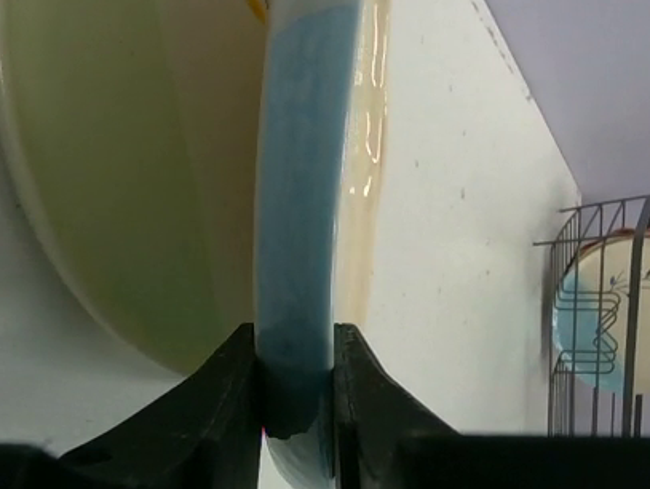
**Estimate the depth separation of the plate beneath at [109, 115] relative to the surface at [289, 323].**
6.2 cm farther.

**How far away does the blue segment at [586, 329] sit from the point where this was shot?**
73.7 cm from the camera.

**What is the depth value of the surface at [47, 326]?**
Approximately 16.8 cm.

